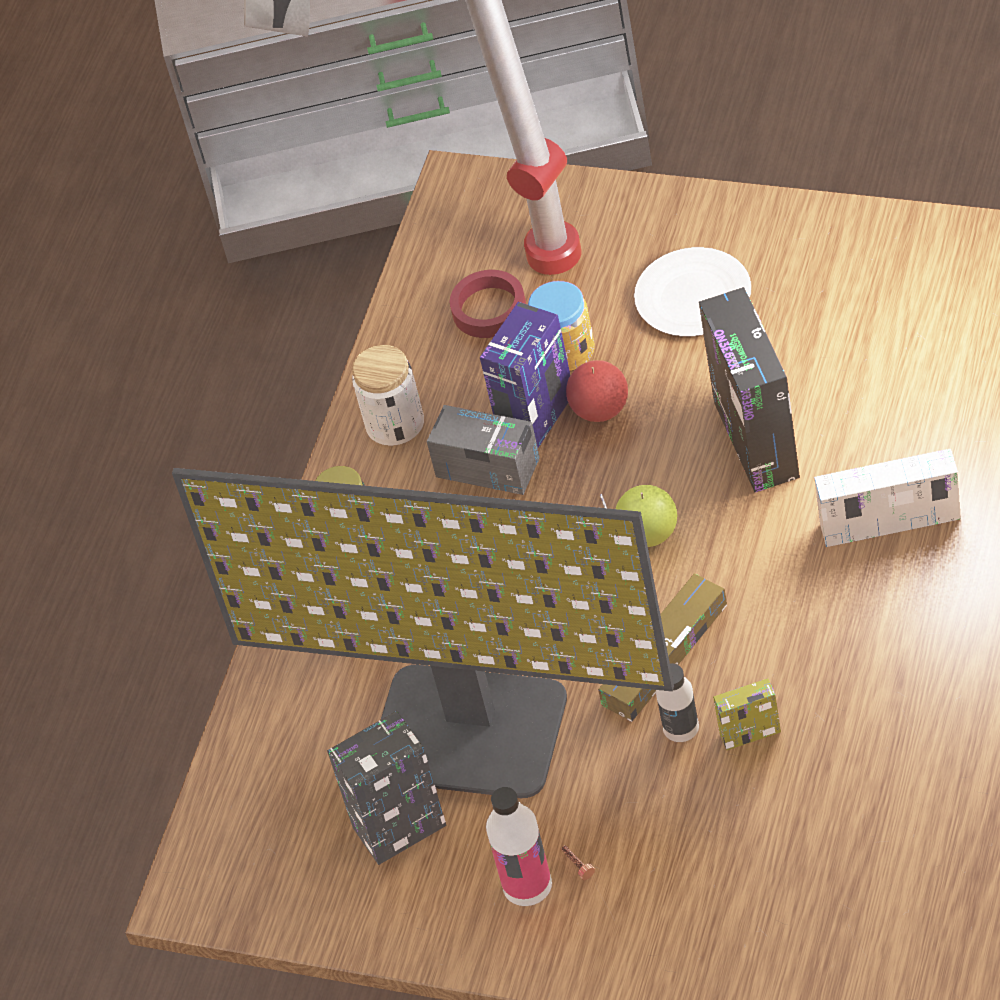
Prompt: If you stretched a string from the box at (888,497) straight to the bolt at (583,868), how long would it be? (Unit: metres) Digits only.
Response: 0.61

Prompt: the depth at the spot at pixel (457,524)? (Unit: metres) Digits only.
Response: 3.87

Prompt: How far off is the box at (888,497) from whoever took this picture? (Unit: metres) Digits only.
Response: 4.25

